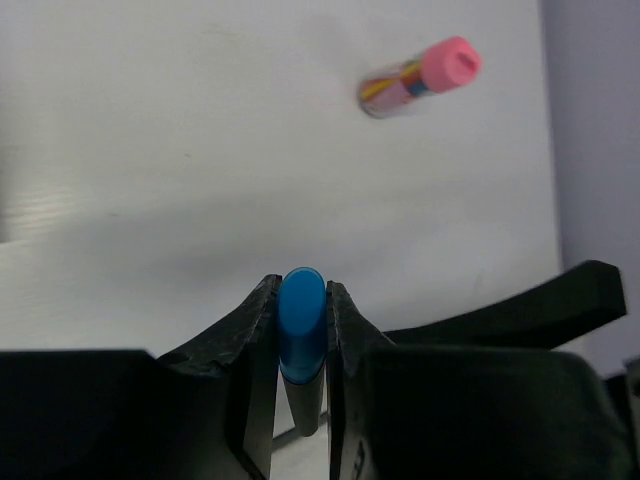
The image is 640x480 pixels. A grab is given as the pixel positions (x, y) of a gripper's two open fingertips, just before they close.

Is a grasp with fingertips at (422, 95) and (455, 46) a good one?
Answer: Yes

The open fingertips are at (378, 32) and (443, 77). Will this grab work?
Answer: No

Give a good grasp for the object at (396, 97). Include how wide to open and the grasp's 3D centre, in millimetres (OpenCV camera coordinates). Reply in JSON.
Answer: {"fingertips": [[408, 47], [466, 92]], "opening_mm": 81, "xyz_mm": [108, -156, 354]}

